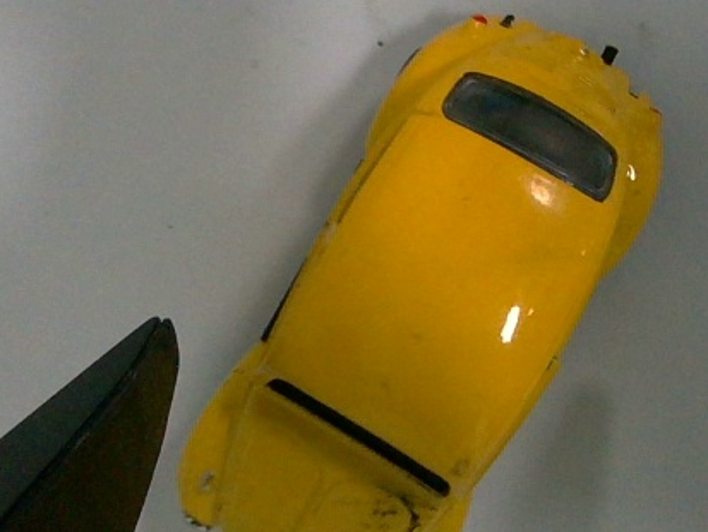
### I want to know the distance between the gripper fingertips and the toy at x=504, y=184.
Roughly 2.5 centimeters

